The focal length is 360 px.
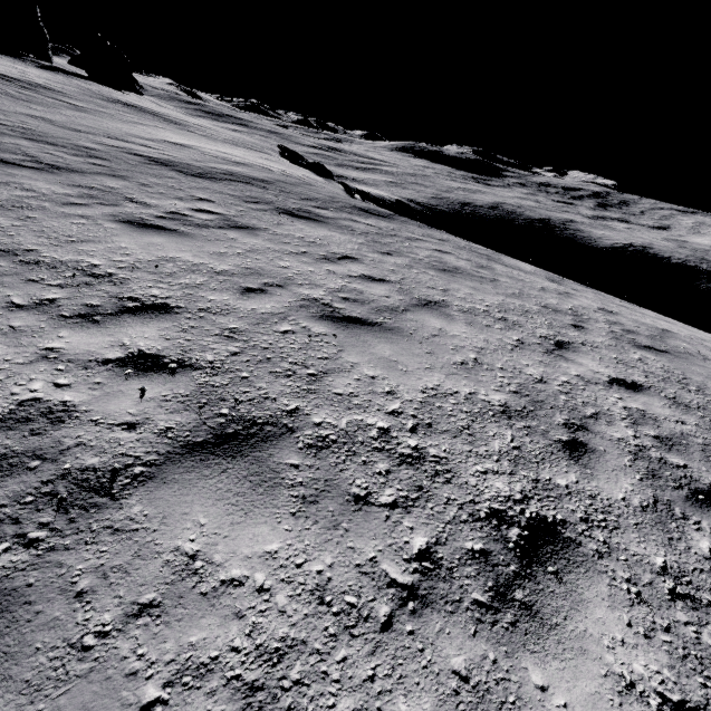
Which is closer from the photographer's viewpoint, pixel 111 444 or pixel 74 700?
pixel 74 700

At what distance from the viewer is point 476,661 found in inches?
68.5

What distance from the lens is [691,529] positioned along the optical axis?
2822 mm

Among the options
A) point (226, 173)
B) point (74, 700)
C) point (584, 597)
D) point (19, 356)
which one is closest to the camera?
point (74, 700)

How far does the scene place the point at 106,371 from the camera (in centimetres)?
287

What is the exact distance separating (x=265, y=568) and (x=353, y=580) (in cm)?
48

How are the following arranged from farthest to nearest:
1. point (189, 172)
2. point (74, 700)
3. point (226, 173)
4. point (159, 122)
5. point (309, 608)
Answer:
point (159, 122), point (226, 173), point (189, 172), point (309, 608), point (74, 700)

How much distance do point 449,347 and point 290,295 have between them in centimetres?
226

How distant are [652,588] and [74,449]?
12.4 ft

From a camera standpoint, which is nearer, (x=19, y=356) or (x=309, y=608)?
(x=309, y=608)

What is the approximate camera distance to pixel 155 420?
256 centimetres

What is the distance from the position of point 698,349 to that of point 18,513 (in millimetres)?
10180

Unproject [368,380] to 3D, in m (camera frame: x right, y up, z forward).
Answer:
(0.14, -0.25, 3.60)

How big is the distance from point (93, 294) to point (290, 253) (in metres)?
3.36

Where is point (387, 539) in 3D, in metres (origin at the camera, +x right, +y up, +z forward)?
(0.20, -1.12, 2.18)

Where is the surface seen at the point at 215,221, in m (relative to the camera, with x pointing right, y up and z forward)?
(-2.81, 2.70, 7.20)

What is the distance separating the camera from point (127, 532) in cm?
188

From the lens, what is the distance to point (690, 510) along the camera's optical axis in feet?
9.87

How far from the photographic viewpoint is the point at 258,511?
214 cm

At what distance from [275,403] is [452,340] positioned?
9.17 ft

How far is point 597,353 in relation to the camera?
572 centimetres

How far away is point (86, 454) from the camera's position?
7.25 feet
